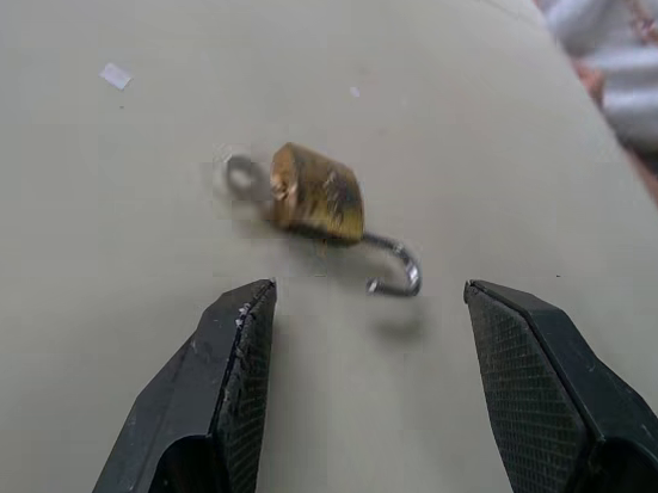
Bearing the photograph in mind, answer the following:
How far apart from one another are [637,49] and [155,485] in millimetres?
684

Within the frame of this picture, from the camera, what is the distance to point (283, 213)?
114 millimetres

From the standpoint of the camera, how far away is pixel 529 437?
72 millimetres

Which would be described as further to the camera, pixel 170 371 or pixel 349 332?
pixel 349 332

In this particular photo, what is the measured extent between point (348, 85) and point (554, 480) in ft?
0.459

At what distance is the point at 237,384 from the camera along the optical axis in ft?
0.220

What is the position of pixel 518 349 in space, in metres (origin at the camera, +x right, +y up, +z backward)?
(0.031, -0.017, -0.076)

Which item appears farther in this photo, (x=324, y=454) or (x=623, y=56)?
(x=623, y=56)

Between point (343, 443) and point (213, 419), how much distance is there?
0.047m

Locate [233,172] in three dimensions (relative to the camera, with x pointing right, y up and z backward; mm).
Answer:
(-24, 18, -117)

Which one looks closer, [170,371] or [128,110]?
[170,371]

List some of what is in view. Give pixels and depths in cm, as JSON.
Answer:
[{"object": "key", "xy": [244, 177], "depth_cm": 11.8}, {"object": "brass padlock", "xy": [317, 193], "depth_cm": 11.6}]

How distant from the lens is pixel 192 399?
0.062 metres

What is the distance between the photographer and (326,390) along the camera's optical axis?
104 millimetres

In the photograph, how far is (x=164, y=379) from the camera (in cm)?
6.6

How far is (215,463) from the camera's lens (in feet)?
0.200

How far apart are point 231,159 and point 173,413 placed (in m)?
0.073

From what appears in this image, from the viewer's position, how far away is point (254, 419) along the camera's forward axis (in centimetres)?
7.5
